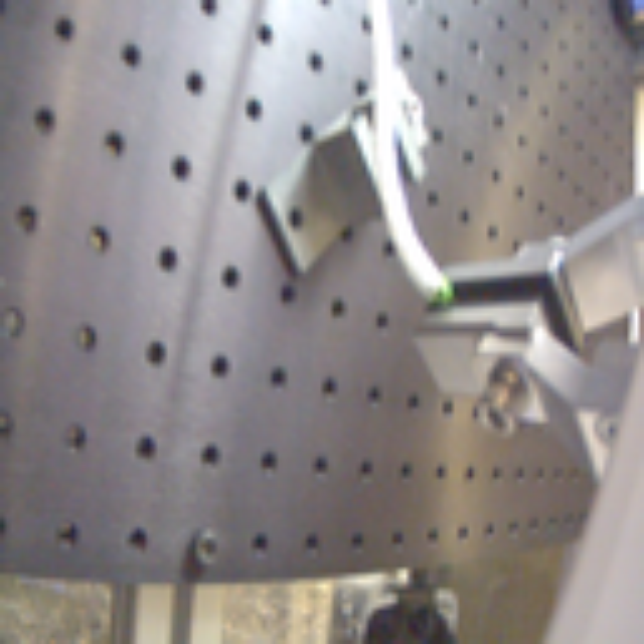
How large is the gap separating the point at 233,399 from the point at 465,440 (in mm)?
138

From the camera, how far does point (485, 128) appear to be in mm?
284

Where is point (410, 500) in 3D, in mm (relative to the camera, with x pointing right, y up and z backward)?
(41, -65, -253)

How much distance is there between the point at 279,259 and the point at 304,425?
52 millimetres

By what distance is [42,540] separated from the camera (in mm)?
155

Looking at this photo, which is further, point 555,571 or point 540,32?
point 555,571

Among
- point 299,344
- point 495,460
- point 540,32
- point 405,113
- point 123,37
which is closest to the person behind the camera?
point 123,37

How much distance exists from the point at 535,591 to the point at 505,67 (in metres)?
0.74

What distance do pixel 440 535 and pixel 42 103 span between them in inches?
9.36

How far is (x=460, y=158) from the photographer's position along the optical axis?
0.887ft

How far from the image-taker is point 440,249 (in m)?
0.26

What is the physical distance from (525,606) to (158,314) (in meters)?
0.86

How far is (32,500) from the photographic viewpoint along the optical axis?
0.15m

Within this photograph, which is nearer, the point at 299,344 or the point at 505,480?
the point at 299,344

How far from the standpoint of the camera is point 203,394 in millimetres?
190

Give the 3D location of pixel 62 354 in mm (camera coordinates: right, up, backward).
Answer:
(-87, -7, -159)

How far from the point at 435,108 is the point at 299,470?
15.1cm

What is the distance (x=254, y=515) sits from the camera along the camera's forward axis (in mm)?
203

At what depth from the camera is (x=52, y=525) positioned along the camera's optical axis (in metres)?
0.16

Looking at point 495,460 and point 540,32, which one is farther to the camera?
point 540,32

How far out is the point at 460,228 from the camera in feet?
0.89

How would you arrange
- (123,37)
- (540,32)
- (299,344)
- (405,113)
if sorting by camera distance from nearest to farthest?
1. (123,37)
2. (299,344)
3. (405,113)
4. (540,32)

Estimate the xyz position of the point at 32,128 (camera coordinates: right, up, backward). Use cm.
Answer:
(-9.6, 4.9, -15.0)
